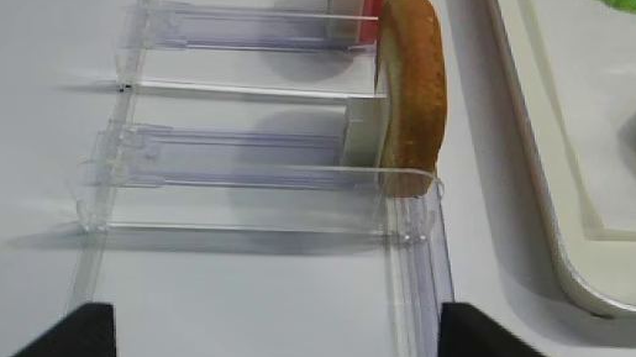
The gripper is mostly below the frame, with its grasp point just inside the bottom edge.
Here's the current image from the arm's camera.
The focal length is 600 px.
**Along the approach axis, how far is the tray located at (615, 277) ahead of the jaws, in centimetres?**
~15.6 centimetres

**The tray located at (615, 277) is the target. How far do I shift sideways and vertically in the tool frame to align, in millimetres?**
right 164 millimetres, down 69 millimetres

